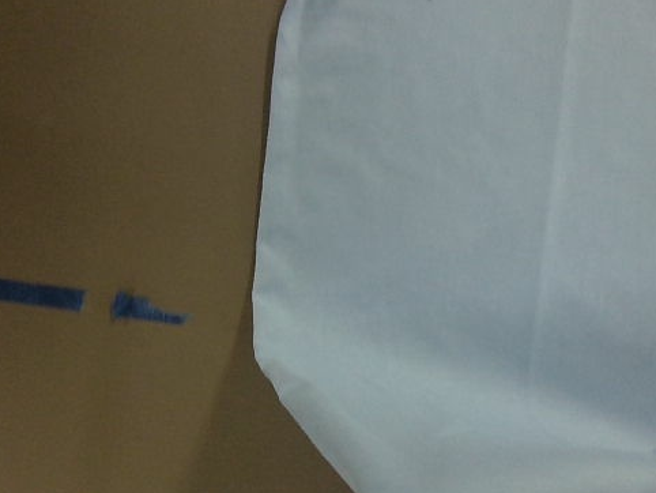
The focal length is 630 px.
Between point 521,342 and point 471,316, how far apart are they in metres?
0.03

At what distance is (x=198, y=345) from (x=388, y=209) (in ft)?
0.37

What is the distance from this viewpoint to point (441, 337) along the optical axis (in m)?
0.31

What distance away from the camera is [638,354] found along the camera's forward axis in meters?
0.32

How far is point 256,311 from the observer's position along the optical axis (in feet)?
1.00

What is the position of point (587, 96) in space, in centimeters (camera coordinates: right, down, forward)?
(12.7, -7.4, 30.7)

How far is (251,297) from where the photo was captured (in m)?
0.30

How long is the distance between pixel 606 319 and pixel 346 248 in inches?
5.48

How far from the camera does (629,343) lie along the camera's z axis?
0.32 m

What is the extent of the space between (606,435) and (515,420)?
2.20 inches

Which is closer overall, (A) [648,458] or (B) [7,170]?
(B) [7,170]

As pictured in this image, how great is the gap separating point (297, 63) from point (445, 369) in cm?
16.4

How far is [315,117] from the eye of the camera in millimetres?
301

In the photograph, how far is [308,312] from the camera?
307 mm

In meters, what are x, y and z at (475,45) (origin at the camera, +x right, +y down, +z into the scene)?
(0.070, -0.095, 0.302)

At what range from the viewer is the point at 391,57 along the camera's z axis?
0.30 m

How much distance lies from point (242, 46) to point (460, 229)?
0.438 feet

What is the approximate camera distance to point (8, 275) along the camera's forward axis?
11.69 inches

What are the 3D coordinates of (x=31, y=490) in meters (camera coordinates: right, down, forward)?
(-0.140, 0.115, 0.301)
